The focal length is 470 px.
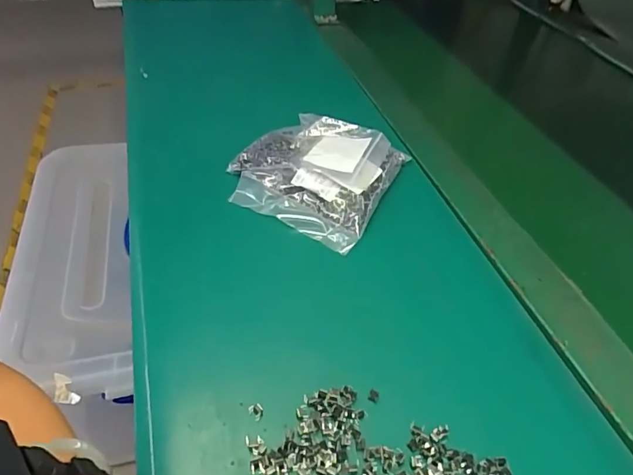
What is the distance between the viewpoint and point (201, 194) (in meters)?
1.30

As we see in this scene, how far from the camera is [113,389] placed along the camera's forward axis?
0.68 meters

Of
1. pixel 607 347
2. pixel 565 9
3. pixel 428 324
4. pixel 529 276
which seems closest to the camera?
pixel 607 347

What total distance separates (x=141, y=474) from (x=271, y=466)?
83 millimetres

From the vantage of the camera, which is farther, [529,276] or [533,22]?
[533,22]

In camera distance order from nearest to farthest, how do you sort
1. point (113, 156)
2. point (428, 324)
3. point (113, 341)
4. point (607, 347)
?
point (607, 347) → point (428, 324) → point (113, 341) → point (113, 156)

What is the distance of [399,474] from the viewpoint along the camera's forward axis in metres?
0.28

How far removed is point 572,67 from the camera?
102.4 centimetres

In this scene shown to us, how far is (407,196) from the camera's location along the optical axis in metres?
0.48

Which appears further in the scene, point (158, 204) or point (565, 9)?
point (158, 204)

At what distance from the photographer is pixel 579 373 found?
0.34 metres

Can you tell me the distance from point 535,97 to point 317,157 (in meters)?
0.84

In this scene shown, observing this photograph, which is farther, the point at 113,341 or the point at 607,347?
the point at 113,341

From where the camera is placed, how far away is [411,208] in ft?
1.57

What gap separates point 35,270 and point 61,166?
27.9cm

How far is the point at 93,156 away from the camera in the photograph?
1.03 metres

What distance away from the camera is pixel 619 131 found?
1.10 m

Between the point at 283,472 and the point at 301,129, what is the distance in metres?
0.34

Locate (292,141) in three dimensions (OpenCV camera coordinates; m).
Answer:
(-0.025, -0.100, 0.491)

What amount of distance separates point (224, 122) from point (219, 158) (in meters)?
0.10

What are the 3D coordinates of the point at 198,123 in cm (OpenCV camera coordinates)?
(-28.0, -27.1, 111.6)

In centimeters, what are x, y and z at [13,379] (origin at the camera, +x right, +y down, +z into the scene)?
(-19.8, 9.3, 30.8)

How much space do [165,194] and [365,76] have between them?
65.5cm
